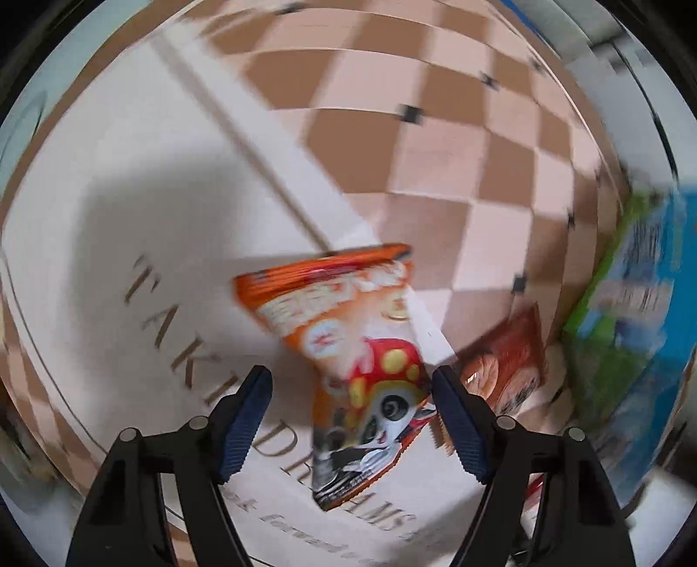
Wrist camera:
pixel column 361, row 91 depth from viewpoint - 10.7 cm
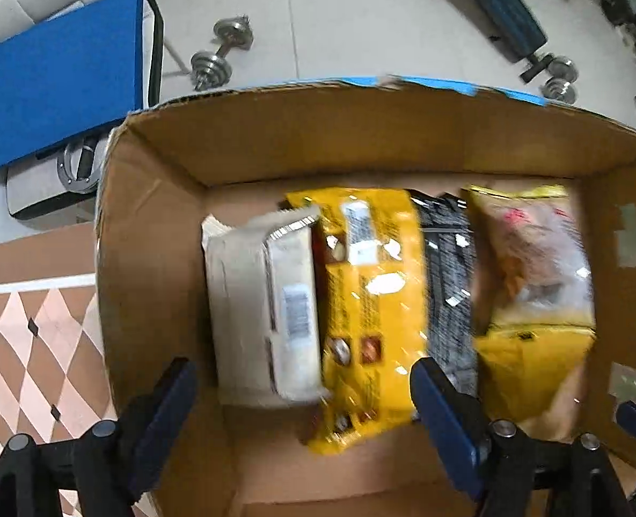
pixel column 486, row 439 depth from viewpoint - 6.7 cm
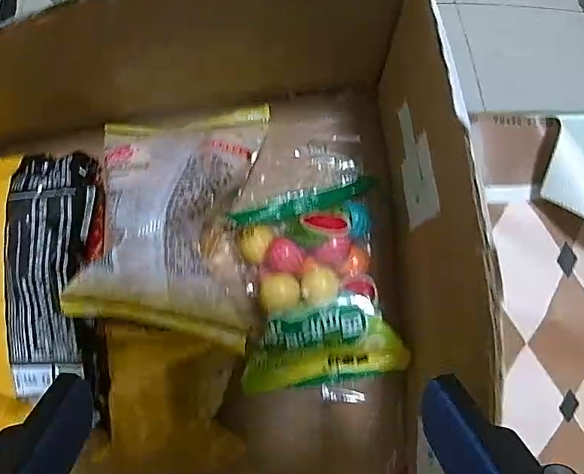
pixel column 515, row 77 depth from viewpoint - 94.9 cm
